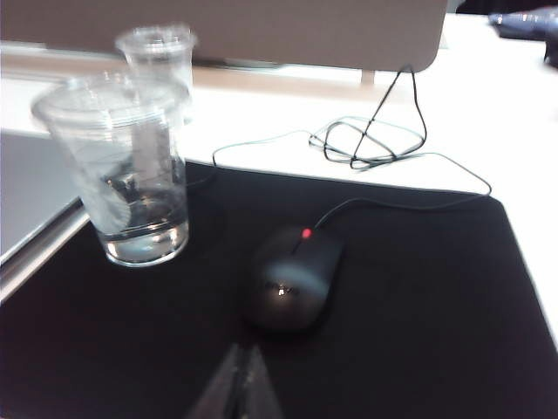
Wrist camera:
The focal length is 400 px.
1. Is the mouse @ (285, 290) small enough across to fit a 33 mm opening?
no
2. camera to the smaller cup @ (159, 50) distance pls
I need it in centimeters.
44.9 cm
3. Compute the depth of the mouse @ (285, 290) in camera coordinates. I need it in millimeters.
249 mm
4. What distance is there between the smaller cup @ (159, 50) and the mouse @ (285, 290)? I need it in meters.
0.335 m
